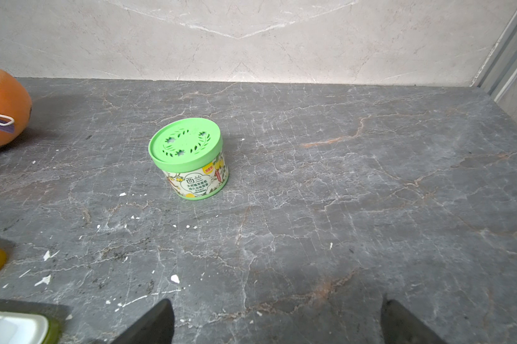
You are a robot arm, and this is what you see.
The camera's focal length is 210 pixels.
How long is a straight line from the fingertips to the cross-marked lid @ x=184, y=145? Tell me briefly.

Around 6.7 in to the cross-marked lid @ x=184, y=145.

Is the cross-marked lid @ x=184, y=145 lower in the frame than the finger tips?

No.

